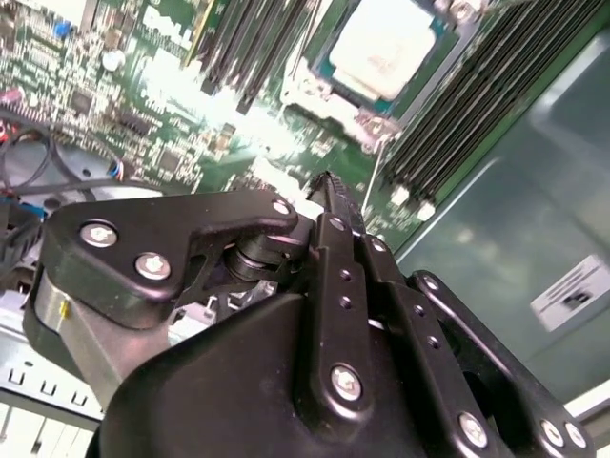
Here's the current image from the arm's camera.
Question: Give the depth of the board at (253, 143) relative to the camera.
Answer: 232 mm

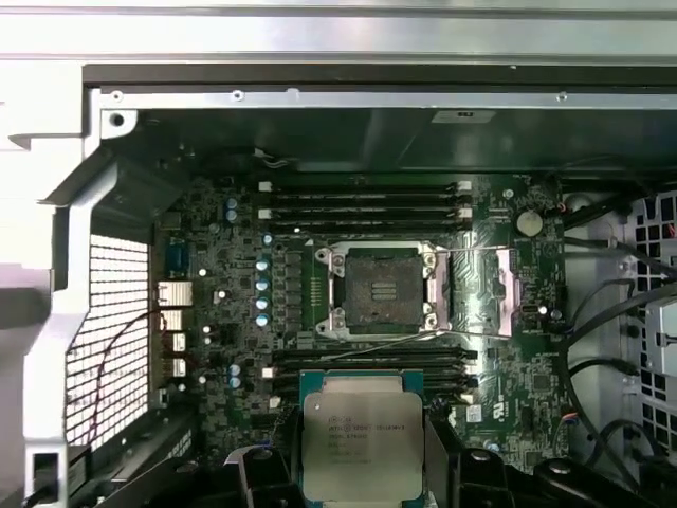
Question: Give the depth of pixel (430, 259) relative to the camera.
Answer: 319 mm

